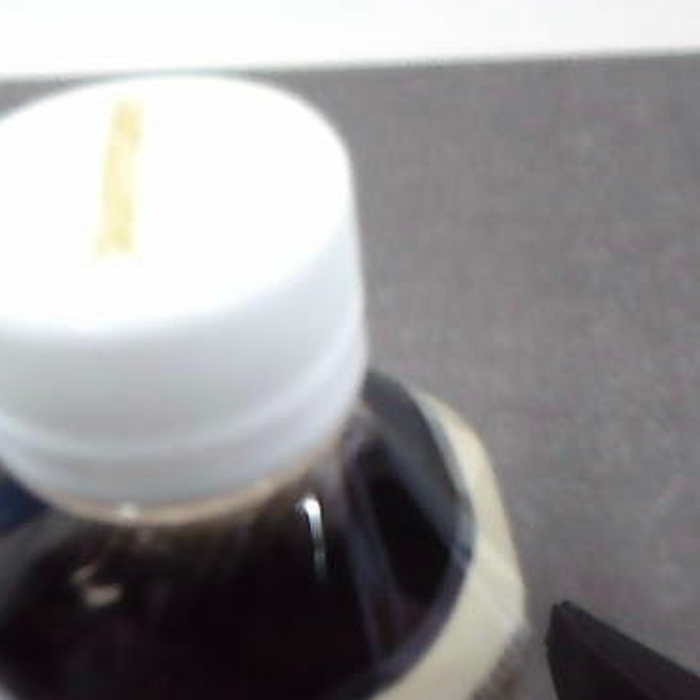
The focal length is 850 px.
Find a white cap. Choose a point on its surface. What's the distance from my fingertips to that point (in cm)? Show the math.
Where the fingertips would meet: pixel (270, 633), depth ≈ 12.3 cm
White cap: pixel (140, 281), depth ≈ 5.5 cm
Forward = object depth − fingertip depth = 5.5 − 12.3 = -6.8 cm
Right of the fingertips ≈ -0.9 cm
Down from the fingertips ≈ -3.9 cm
Distance = √(forward² + right² + down²) = √((-6.8)² + (-0.9)² + (-3.9)²) = 7.9 cm
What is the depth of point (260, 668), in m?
0.07
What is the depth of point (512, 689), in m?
0.25
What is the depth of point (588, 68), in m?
0.50
